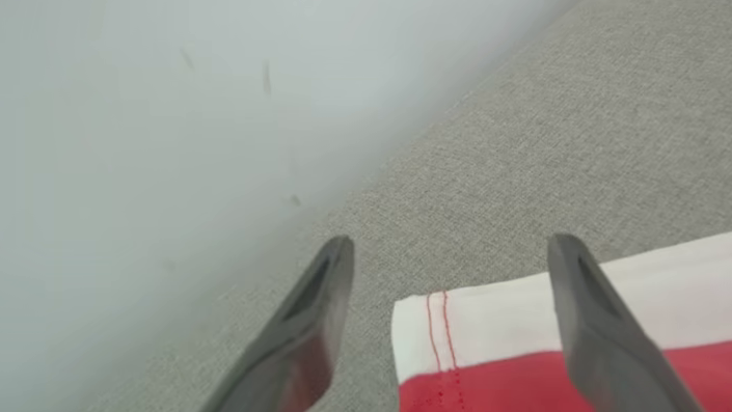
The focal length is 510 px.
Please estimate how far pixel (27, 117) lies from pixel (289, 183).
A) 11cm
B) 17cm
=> B
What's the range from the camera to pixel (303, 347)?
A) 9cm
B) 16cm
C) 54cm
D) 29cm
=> A
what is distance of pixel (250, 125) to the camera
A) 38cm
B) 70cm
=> A
